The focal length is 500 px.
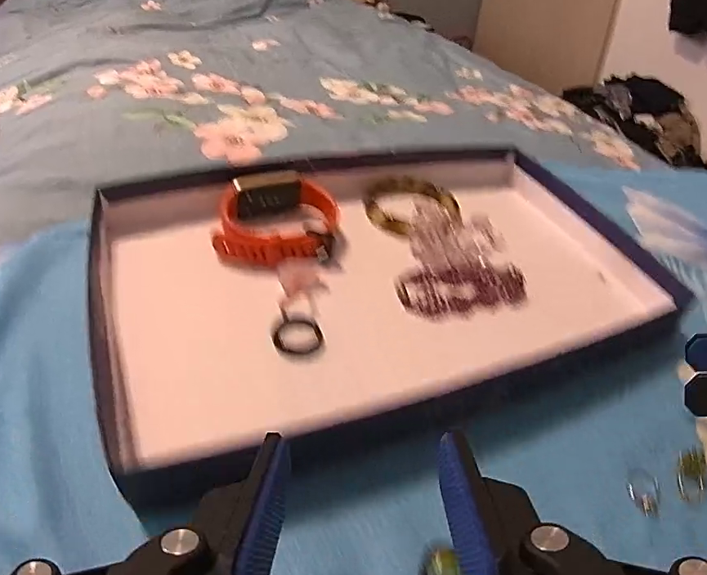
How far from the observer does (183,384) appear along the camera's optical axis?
19.7cm

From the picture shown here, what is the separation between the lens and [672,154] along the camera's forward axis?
1.369m

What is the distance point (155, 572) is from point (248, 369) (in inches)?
5.65

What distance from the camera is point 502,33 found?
2.262 m

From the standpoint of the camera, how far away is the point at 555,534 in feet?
0.240

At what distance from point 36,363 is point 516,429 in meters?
0.212

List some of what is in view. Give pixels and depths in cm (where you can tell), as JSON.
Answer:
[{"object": "orange watch", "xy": [276, 224]}, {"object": "floral blue duvet", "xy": [194, 60], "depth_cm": 79.7}, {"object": "shallow white tray", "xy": [194, 396], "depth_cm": 19.3}, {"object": "tortoiseshell bangle", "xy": [411, 195]}, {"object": "purple beaded bracelet", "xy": [460, 289]}, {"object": "black ring", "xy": [298, 336]}]

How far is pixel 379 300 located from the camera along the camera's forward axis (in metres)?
0.250

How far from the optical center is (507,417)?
0.202m

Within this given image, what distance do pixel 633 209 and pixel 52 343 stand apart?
1.400 ft

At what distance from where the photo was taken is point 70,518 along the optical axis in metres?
0.142

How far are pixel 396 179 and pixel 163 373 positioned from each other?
0.203 metres

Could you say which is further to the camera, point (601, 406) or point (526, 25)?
point (526, 25)

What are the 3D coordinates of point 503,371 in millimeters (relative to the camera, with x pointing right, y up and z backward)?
(56, -31, -182)

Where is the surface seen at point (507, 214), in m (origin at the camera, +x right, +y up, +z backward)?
(0.106, 0.051, -0.337)

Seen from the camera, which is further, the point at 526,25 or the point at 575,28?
the point at 526,25

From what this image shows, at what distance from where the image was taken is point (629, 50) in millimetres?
1608

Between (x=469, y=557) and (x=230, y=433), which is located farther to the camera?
(x=230, y=433)
